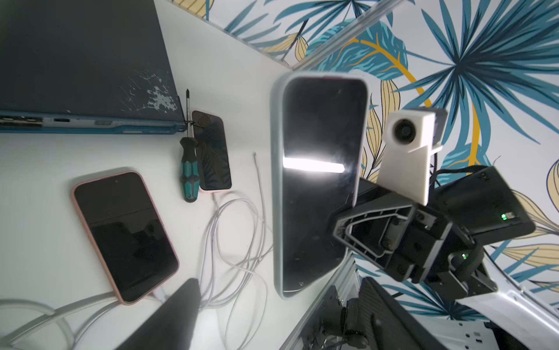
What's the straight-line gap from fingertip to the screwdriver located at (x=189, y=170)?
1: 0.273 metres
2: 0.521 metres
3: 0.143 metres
1

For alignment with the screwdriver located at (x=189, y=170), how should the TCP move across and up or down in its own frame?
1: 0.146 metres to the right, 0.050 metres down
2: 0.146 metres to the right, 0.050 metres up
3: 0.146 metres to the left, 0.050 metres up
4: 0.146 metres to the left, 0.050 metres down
4

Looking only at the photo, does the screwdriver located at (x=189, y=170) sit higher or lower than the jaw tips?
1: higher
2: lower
1

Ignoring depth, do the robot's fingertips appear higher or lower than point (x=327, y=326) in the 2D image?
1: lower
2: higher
2

